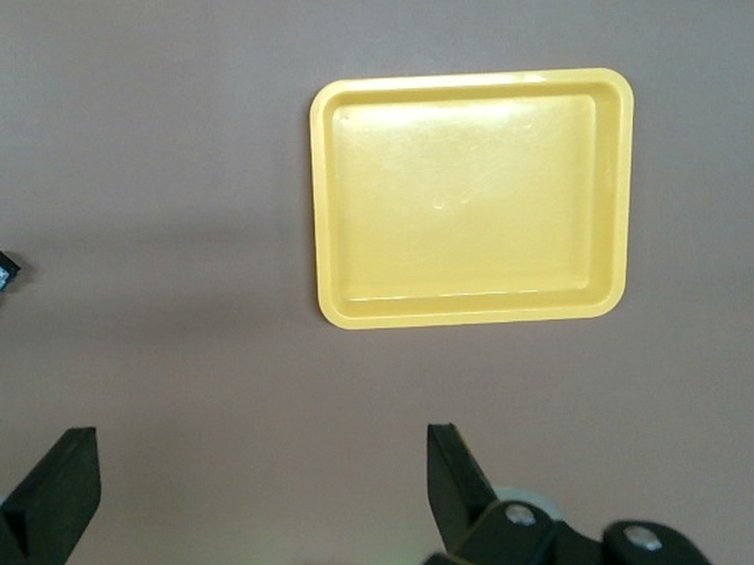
Query: Tell me if the shallow yellow plastic tray is wider than 8 in.
Result: Yes
Query: Looking at this photo, what's the depth of the shallow yellow plastic tray? Reply in plain English.
Result: Maybe 24.0 in.
